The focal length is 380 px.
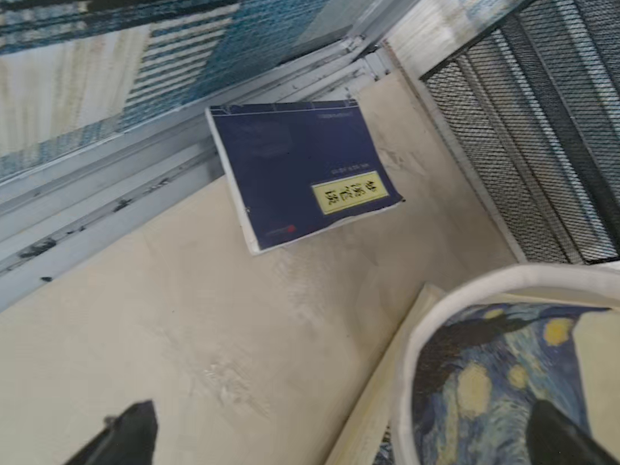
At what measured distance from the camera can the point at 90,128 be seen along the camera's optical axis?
0.312m

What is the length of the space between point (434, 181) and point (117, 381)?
1.348ft

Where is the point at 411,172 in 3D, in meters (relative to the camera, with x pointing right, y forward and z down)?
(0.136, 0.488, -0.075)

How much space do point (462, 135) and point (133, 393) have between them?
1.590 feet

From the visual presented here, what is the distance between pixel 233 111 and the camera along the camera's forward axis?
350 millimetres

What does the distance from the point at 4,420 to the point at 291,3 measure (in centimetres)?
33.3

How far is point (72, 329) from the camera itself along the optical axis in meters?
0.265

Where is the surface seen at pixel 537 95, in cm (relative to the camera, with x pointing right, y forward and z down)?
(29.1, 44.8, -16.4)

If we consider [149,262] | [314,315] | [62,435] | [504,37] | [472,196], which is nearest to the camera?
[62,435]

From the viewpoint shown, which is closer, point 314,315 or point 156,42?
point 156,42

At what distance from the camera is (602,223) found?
484mm

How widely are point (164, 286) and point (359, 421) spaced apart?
20.1 cm

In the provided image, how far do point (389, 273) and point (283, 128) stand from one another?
183mm

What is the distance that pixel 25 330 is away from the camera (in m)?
0.253

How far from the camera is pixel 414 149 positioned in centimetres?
50.9

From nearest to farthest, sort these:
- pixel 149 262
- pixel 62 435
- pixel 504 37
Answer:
1. pixel 62 435
2. pixel 149 262
3. pixel 504 37

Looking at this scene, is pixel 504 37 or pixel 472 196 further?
pixel 472 196

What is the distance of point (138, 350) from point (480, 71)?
48.3 centimetres

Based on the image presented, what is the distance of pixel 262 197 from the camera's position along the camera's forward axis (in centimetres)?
34.4

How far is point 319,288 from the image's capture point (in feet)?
1.191

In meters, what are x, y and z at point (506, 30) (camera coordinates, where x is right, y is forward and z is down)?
(0.246, 0.436, -0.236)

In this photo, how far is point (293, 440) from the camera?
0.318 metres

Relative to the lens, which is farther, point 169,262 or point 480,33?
point 480,33
